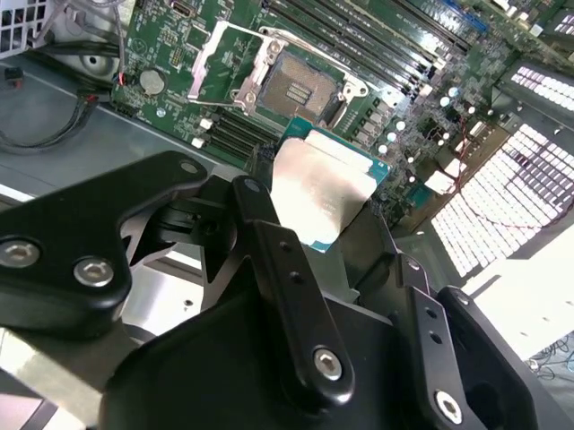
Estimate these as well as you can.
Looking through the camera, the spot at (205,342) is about 0.064 metres away.
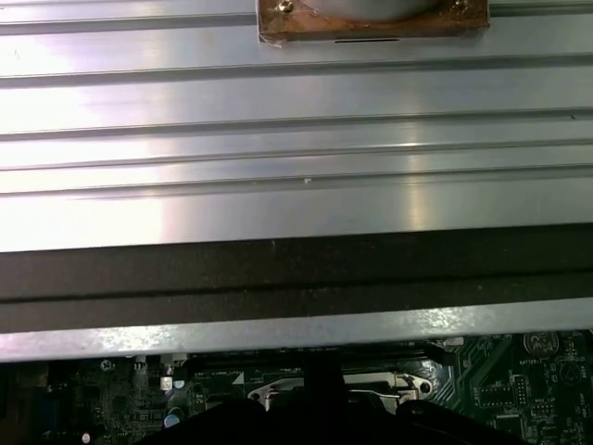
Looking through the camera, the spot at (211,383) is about 0.203 metres away.
